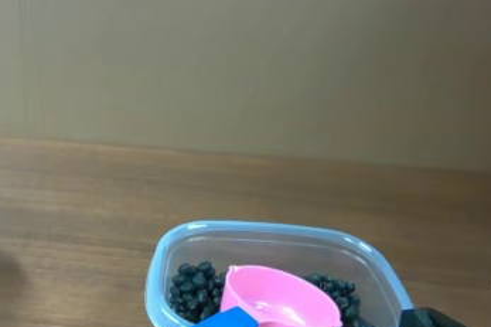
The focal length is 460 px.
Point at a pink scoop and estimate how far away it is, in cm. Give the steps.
Location: (295, 310)
Edges: (224, 292), (339, 315)
Size in pixels = √((339 - 224)² + (315 - 292)²) = 117 px
Actual size ≈ 7.6 cm
Distance = focal length × actual size / size in pixels = 460 × 7.6 / 117 = 29.9 cm
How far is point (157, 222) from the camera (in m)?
0.472
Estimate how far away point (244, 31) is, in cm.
57.3
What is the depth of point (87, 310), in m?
0.354
